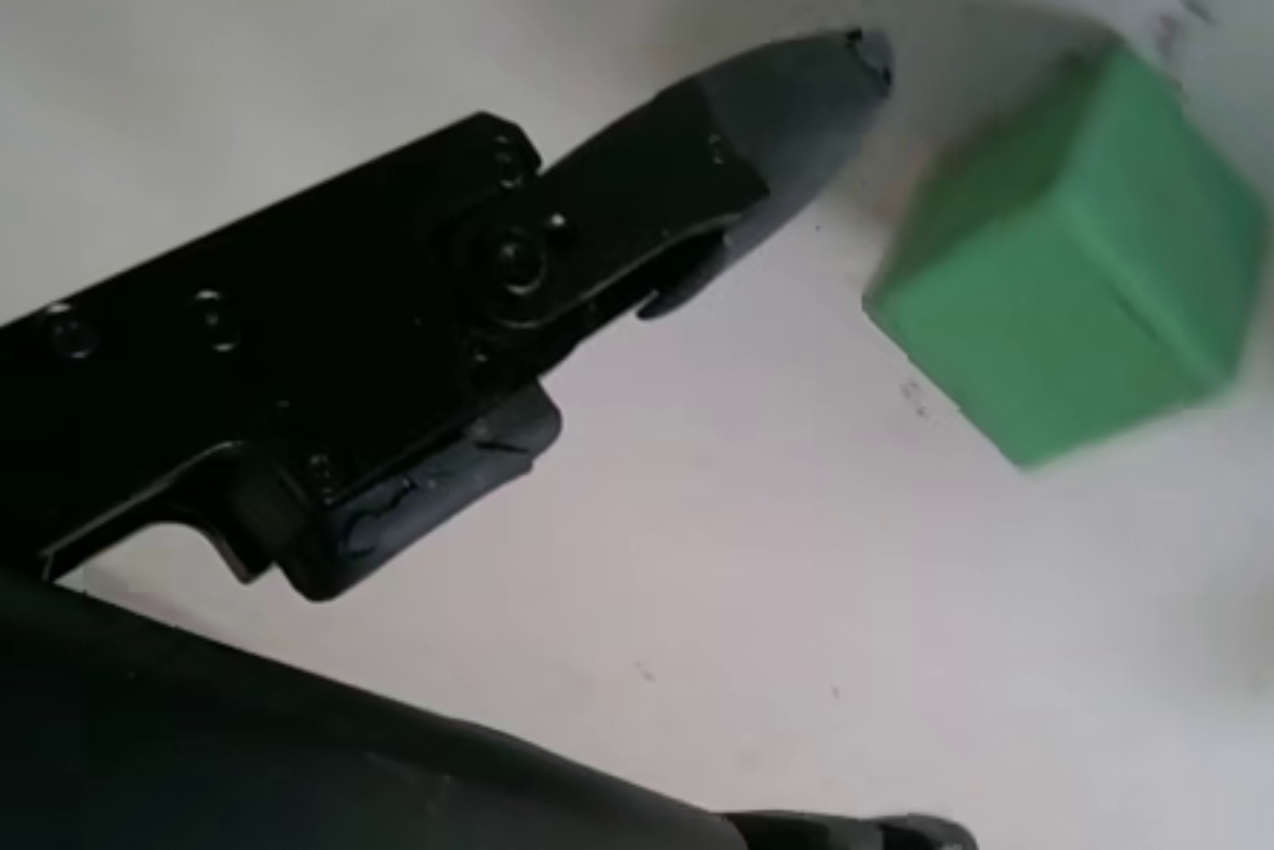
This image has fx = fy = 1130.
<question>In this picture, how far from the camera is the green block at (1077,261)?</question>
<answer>The camera is 18.5 centimeters from the green block at (1077,261).</answer>
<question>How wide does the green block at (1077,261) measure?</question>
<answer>Looks like 6.4 centimeters.</answer>
